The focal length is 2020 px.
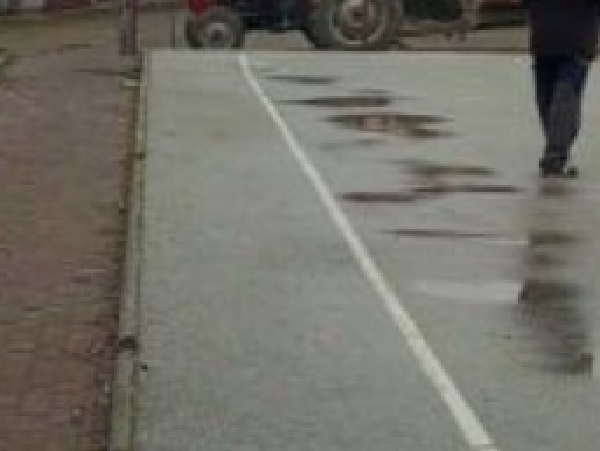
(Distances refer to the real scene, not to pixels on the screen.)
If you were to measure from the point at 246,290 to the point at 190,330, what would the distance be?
100 cm

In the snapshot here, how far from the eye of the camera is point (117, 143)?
16.0 metres

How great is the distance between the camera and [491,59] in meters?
26.8

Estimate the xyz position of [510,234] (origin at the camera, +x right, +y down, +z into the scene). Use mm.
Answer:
(1152, 51, 11352)

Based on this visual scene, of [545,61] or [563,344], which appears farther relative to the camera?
[545,61]

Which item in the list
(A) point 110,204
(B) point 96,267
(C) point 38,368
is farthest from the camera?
(A) point 110,204

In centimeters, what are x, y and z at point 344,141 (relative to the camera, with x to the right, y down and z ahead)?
(34, -66, 1599)

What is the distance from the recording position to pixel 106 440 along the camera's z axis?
261 inches

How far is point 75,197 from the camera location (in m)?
12.7

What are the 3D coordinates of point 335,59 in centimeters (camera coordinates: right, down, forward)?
(44, -210, 2568)

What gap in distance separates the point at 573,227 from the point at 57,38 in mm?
20725

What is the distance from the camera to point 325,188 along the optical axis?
43.0 feet

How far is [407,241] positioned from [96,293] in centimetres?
223

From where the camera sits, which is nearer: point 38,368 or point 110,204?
point 38,368

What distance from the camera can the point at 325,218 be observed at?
1176 cm

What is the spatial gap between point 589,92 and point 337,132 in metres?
5.40

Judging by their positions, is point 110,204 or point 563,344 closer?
point 563,344

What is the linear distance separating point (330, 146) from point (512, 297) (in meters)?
6.28

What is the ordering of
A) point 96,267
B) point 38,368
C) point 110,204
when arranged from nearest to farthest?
point 38,368 → point 96,267 → point 110,204

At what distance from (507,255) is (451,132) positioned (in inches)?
249

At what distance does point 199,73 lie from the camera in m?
22.8

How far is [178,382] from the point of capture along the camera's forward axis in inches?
295

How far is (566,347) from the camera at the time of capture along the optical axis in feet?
27.6
